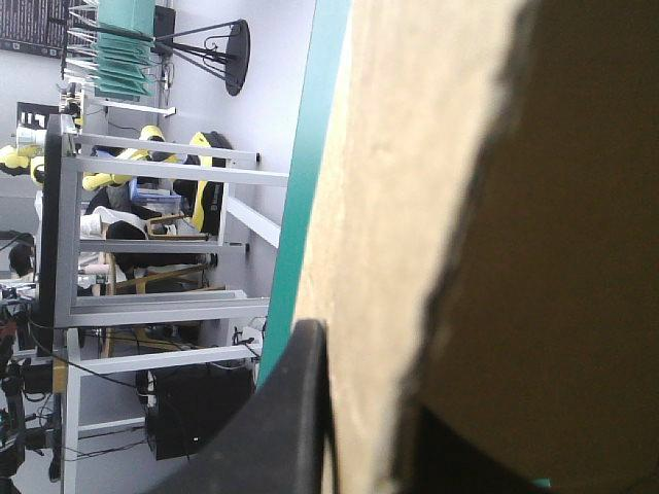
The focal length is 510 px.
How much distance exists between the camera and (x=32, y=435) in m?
2.257

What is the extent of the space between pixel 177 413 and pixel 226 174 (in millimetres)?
1235

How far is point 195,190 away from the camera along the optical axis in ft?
13.990

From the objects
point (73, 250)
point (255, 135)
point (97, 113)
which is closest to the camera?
point (73, 250)

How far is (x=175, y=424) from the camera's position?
2.589m

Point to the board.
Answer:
[412, 154]

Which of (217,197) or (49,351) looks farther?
(217,197)

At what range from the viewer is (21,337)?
6.817 feet

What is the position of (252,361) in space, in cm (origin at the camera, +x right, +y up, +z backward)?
(-39.4, -75.7, -275.7)

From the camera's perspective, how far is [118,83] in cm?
378.9

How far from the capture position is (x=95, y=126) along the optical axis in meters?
4.881

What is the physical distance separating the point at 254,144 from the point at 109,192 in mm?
1690

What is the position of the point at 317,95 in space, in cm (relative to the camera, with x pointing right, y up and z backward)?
(-0.9, 13.8, -55.5)

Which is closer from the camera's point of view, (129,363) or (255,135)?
(129,363)

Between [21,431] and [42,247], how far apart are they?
0.848 m

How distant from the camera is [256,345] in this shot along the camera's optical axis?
2.703 metres

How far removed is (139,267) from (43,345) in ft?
6.451

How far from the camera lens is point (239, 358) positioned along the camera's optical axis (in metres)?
2.639
